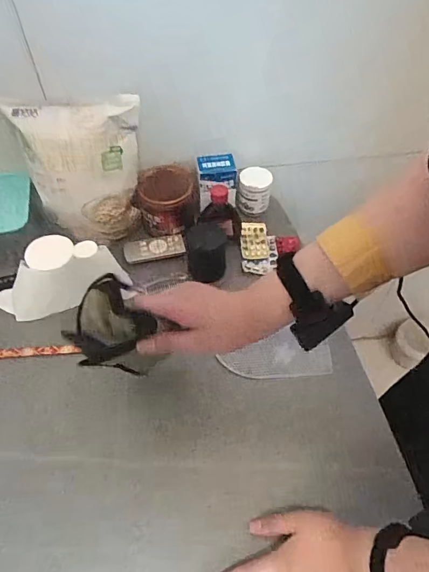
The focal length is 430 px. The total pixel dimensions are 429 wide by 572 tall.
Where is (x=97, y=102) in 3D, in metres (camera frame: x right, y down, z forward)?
(-0.174, -0.273, 0.634)

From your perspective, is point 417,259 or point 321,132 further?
point 321,132

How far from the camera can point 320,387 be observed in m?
0.634

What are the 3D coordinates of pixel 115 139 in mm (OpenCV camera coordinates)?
(-156, -231, 671)

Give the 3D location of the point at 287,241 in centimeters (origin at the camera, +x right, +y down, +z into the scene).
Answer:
(13.8, -8.4, 80.3)

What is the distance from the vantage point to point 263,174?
2.617ft

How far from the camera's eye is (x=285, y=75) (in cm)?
73.2

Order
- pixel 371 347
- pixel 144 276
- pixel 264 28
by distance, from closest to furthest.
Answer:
pixel 264 28 → pixel 144 276 → pixel 371 347

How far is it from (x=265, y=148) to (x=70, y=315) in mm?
522

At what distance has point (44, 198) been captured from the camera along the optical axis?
720mm

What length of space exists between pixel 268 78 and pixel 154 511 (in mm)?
700

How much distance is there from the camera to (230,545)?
0.549 meters

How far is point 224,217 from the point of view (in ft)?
2.432

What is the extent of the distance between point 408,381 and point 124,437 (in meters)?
0.496

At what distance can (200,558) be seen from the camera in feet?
1.791

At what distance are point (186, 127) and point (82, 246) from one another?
0.343m

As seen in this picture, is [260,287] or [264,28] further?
[264,28]

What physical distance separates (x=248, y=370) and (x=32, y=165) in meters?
0.484

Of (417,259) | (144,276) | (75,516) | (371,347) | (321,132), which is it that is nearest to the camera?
(417,259)

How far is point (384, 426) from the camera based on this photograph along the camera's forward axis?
59.2 cm

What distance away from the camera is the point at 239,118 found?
2.691 feet

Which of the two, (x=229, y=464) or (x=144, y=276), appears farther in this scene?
(x=144, y=276)

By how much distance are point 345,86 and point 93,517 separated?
2.694 ft
